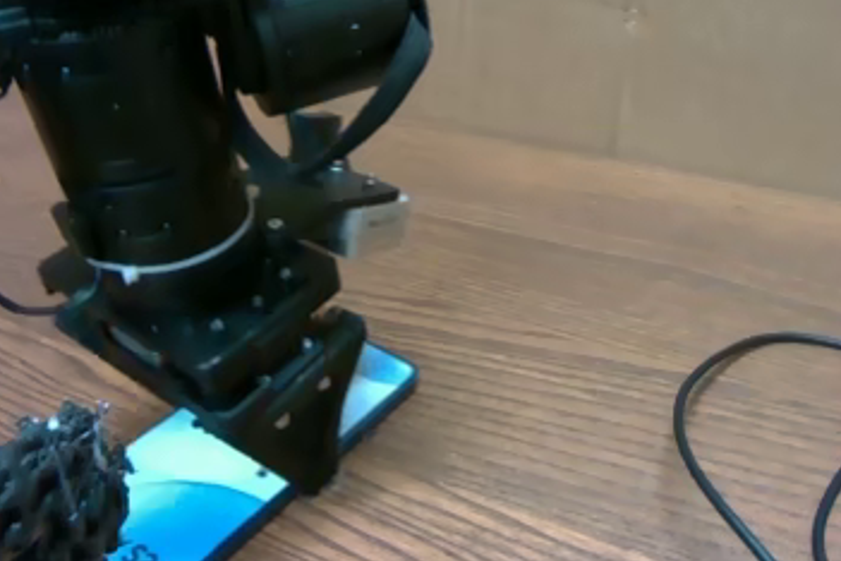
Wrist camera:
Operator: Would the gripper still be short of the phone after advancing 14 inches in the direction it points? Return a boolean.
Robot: False
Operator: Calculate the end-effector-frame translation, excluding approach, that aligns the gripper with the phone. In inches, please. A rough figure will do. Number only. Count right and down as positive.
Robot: [-5, 7]
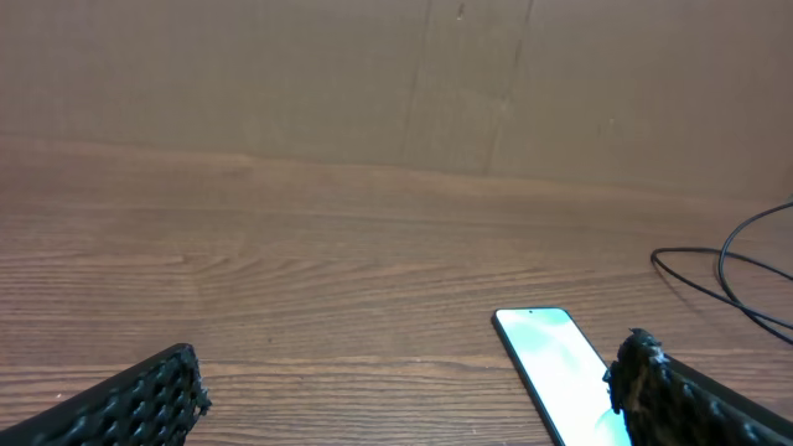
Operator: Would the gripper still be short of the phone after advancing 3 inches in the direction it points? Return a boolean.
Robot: True
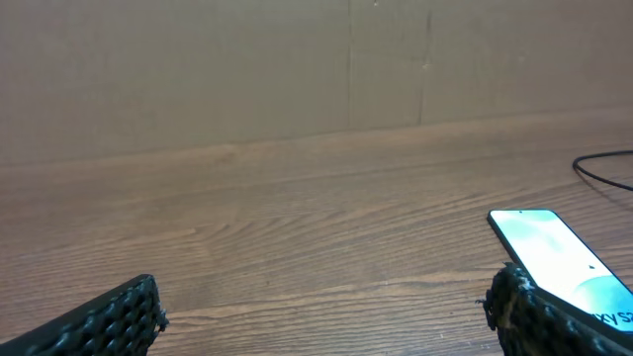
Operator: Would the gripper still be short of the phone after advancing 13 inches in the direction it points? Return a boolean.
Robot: False
